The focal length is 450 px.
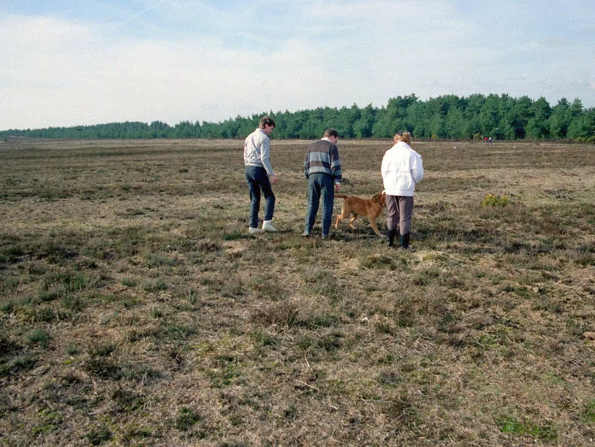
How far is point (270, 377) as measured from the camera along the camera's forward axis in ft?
12.7

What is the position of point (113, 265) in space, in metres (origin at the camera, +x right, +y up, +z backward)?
(-2.86, -0.65, -7.15)

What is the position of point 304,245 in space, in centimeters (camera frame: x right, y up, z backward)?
(13, -40, -806)

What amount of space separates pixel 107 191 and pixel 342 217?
1027cm

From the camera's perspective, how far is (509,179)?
19.3 m

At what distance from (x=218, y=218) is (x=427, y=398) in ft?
26.5

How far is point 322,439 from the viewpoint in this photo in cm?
310

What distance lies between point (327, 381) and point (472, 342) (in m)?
1.65

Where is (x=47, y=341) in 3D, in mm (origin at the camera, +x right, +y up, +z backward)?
(-2424, -1150, -4505)

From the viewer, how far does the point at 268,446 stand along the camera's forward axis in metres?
3.05

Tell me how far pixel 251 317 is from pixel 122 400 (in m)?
1.71

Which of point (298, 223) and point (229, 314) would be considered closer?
point (229, 314)

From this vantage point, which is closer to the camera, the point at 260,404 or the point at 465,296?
the point at 260,404

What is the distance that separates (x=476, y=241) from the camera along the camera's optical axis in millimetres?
8472

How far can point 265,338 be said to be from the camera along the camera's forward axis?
4486mm

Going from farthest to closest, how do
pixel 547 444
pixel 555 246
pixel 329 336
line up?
pixel 555 246 > pixel 329 336 > pixel 547 444

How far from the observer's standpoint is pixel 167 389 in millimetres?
3729

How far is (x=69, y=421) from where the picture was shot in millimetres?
3338

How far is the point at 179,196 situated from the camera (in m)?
15.2

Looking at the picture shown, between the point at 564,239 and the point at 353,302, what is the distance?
18.5 ft

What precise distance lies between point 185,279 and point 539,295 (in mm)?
4770

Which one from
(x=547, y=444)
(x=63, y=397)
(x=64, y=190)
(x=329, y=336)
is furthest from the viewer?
(x=64, y=190)

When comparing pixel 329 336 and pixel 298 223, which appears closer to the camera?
pixel 329 336
